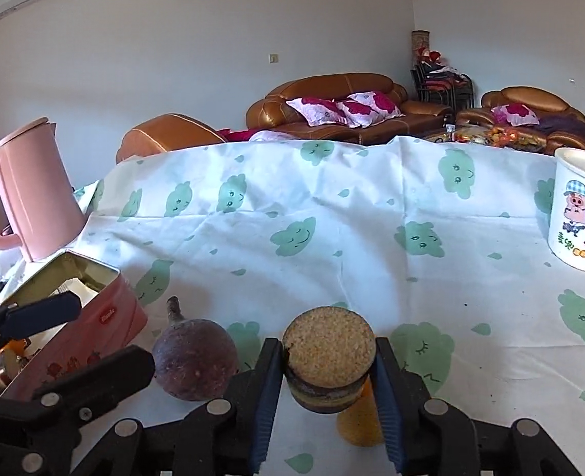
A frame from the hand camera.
Query: Quick sanity check: the point at (197, 201) more than 37 in out from the camera?
Result: no
Query: Which of the two, the point at (185, 276) or the point at (295, 69), is further from the camera?
Result: the point at (295, 69)
Query: Between the point at (164, 322) and the point at (371, 370), what's closest to the camera?
Result: the point at (371, 370)
Query: The point at (139, 99) from the point at (197, 201), distance?
Result: 89.2 in
Query: Who's closer to the camera, the point at (139, 99) or the point at (484, 62)?
Result: the point at (139, 99)
Query: need distance the point at (295, 69) to the point at (185, 276)
Result: 122.9 in
